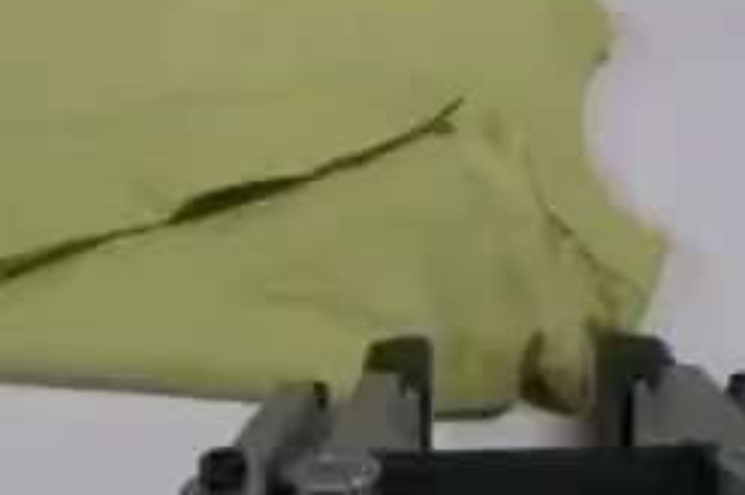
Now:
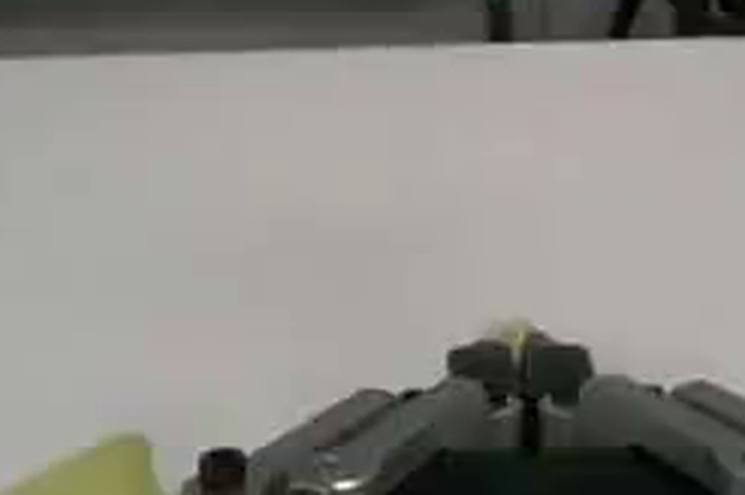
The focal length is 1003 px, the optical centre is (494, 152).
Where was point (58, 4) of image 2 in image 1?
out of view
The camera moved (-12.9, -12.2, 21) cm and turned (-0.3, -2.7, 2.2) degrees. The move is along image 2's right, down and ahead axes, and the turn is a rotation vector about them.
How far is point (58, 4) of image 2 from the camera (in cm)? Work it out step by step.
In image 1: out of view, so can't triangulate
Depth ≈ 120.1 cm
